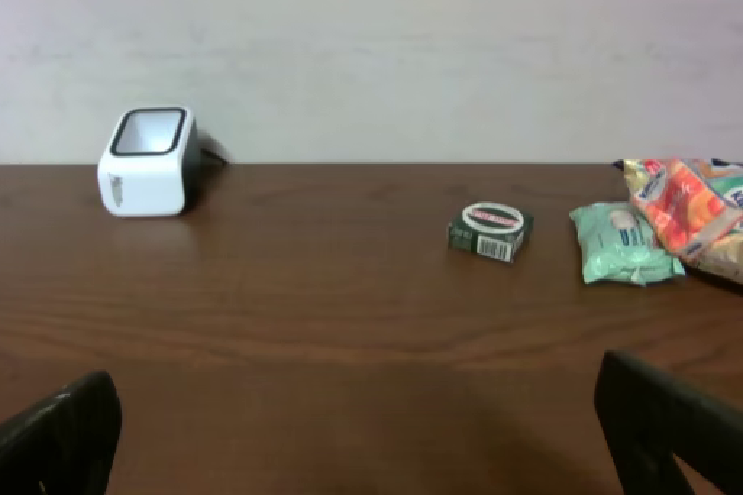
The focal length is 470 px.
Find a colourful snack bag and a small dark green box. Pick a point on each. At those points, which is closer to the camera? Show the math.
Colourful snack bag: at (691, 214), depth ≈ 35.8 cm
Small dark green box: at (488, 232), depth ≈ 42.5 cm
Depths: 35.8 < 42.5
Closer: colourful snack bag
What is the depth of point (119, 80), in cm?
58.1
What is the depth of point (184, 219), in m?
0.506
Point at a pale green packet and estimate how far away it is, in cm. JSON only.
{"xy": [624, 256], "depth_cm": 37.7}
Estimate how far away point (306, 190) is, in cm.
56.2
